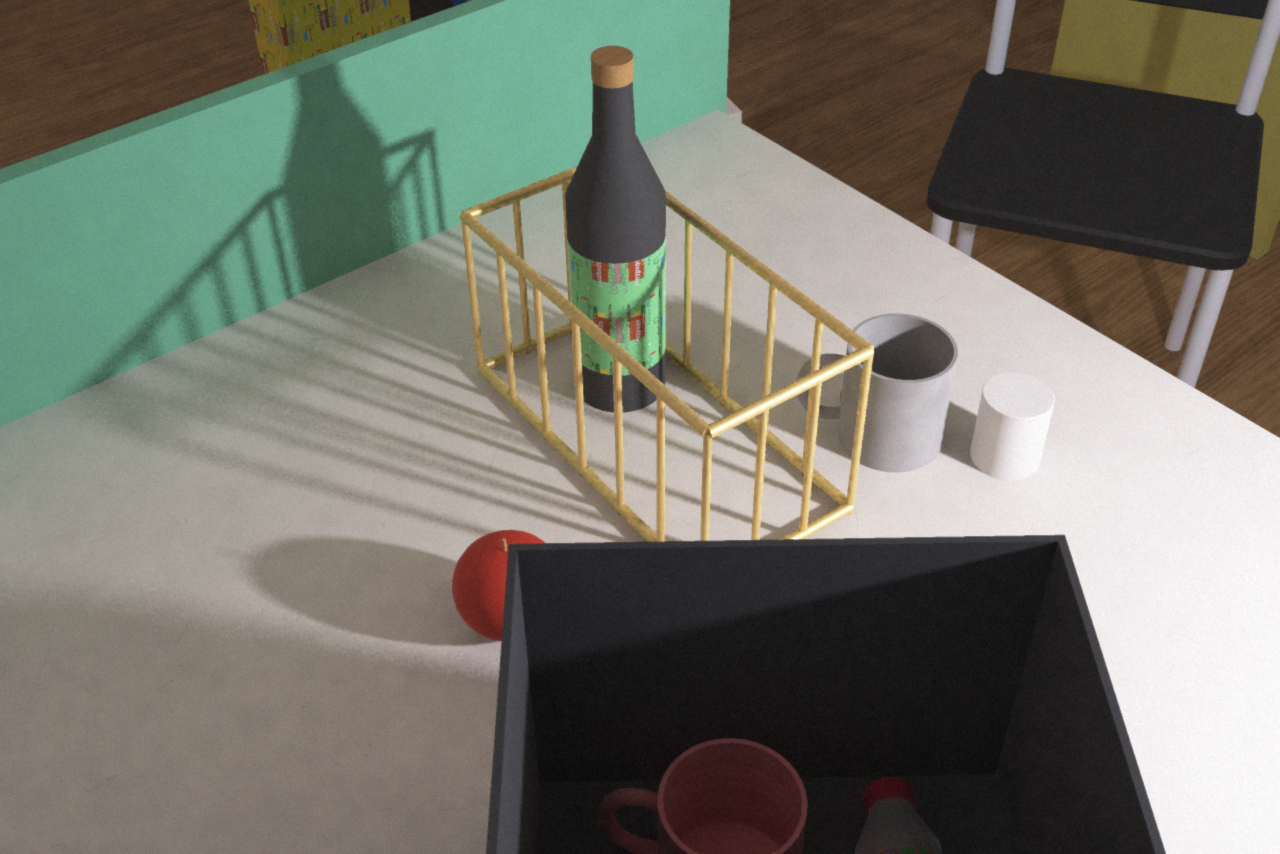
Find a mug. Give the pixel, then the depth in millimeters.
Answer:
(718,803), 878 millimeters

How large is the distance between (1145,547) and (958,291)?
1.071ft

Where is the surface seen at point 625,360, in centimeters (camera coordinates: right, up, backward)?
(-1.0, 4.5, -98.1)

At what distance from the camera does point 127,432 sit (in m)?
1.173

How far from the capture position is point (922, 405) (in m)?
1.085

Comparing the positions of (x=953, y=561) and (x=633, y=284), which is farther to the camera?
(x=633, y=284)

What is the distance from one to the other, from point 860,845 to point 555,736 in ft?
0.636

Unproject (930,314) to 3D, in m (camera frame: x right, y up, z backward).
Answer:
(0.257, 0.100, -1.277)

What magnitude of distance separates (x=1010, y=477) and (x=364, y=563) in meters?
0.497

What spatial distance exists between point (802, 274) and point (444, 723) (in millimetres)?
569

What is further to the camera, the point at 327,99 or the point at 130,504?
the point at 327,99

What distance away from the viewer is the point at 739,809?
88.1 cm

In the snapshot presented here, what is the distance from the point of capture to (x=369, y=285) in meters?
1.317

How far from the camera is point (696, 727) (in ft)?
2.896

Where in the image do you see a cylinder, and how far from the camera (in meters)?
(1011,425), 1.085 meters

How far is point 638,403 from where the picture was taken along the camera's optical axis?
1182mm

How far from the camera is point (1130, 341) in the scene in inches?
98.90

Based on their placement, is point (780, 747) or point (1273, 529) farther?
point (1273, 529)

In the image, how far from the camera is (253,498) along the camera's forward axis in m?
1.115
